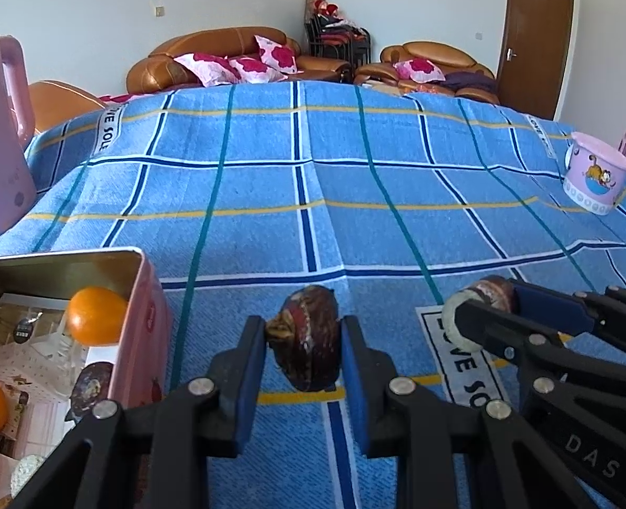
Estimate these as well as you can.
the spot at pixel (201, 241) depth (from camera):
8.8 in
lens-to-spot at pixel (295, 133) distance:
13.1 in
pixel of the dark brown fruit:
(308, 340)
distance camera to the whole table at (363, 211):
10.2 in
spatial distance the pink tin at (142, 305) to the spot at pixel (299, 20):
174.0 in
